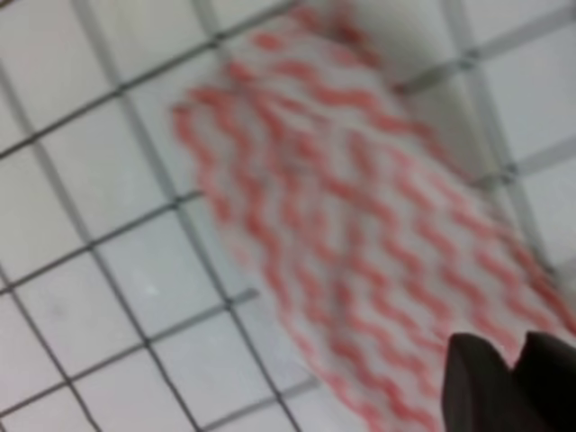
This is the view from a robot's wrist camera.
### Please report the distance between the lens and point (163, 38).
20.5 centimeters

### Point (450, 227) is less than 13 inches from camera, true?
yes

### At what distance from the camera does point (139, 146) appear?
21.6 centimeters

